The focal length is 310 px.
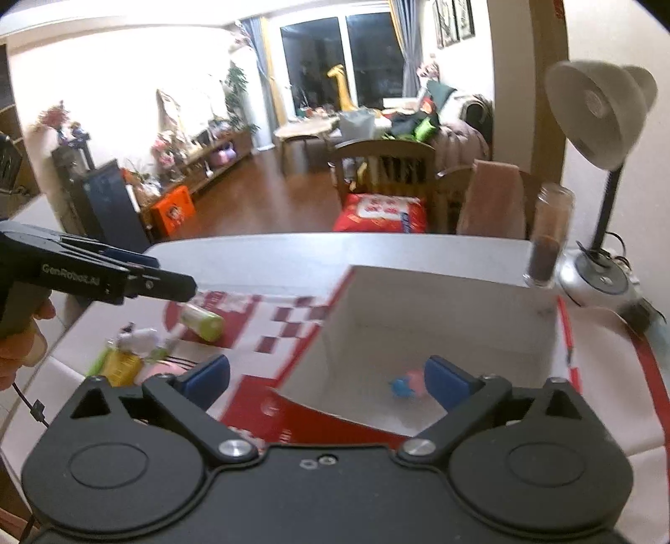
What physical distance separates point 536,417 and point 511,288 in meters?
0.307

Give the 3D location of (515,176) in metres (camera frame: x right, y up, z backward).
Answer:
(0.556, 0.332, -0.775)

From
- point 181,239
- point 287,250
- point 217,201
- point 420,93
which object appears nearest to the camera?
point 287,250

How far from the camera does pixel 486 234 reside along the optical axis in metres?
0.893

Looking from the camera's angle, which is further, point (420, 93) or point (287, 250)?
point (420, 93)

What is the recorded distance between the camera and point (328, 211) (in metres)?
2.378

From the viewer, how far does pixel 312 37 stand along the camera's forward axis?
11.329 feet

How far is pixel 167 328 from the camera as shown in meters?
0.508

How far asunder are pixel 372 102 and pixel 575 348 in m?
4.630

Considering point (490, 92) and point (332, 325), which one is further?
point (490, 92)

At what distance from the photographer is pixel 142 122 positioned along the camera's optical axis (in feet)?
7.870

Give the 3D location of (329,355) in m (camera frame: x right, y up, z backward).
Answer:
(-0.001, -0.080, -0.358)

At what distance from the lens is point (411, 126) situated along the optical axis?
167.9 cm

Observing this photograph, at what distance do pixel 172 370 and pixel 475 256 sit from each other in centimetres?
55.1

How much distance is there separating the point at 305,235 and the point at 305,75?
174.16 inches

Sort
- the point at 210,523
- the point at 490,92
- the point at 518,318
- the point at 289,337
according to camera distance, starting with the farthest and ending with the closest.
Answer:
the point at 490,92
the point at 289,337
the point at 518,318
the point at 210,523

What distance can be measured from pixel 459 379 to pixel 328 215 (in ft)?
7.561

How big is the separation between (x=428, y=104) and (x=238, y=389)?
2.977m

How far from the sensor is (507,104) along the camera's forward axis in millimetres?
1426

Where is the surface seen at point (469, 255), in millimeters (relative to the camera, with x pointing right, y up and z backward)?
(261, 59, -545)

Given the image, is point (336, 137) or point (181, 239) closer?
point (181, 239)

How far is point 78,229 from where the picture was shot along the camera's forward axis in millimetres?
1791

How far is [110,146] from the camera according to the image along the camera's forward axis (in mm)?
2076
